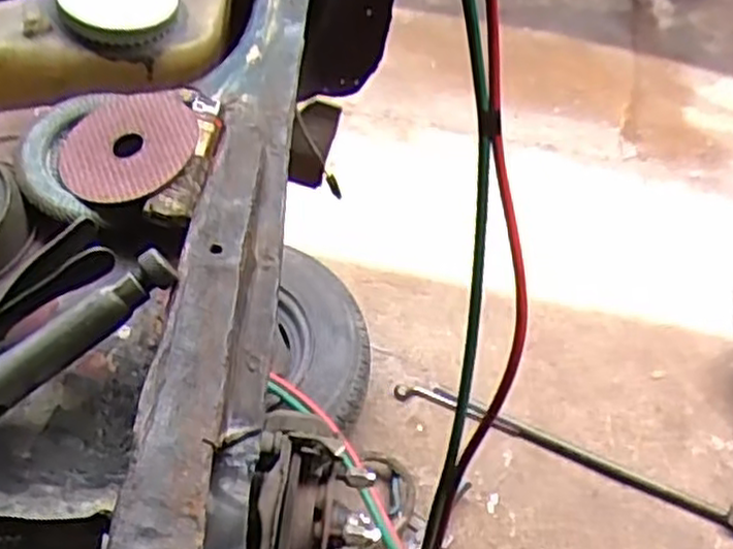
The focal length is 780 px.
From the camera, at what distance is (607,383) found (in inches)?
63.32

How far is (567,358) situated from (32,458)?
56.47 inches

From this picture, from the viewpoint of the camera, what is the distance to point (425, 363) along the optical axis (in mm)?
1552

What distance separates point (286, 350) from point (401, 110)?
2.766ft

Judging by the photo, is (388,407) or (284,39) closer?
(284,39)

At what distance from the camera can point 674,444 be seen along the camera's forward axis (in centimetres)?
152.4

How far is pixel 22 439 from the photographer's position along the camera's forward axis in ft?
1.108

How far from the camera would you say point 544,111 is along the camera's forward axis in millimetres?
2098

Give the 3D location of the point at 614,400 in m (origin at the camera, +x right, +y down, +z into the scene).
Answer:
(0.502, 0.256, 1.574)

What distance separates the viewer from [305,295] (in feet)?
4.672

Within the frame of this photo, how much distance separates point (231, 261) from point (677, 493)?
1333 millimetres

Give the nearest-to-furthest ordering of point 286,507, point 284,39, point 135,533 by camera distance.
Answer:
point 135,533 < point 284,39 < point 286,507

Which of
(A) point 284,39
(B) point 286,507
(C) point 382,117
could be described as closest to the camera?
(A) point 284,39

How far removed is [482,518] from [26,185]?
1.165 m

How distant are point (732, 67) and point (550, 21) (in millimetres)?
648

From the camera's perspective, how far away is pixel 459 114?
6.766 ft

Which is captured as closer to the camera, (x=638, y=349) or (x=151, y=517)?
(x=151, y=517)

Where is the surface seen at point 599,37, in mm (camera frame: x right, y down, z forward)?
(751, -764, 2509)

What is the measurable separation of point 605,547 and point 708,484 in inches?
10.57

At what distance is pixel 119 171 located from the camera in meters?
0.373

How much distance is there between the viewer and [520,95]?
6.831 feet

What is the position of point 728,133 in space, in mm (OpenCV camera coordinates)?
(1048, -408, 2254)

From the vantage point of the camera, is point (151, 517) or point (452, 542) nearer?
point (151, 517)
